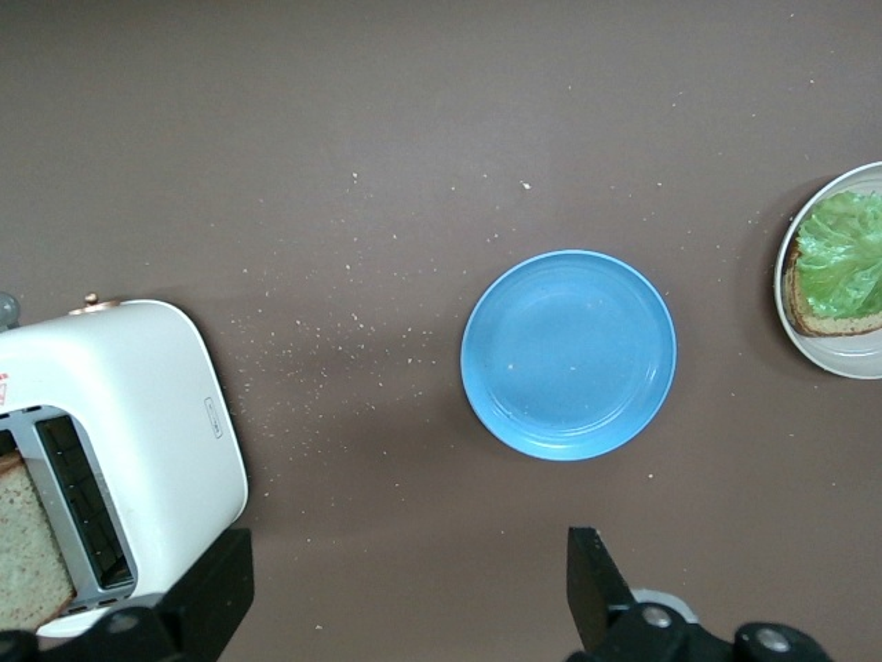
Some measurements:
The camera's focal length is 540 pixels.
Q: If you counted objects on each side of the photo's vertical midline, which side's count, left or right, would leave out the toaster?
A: right
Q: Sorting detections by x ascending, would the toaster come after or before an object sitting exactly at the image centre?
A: before
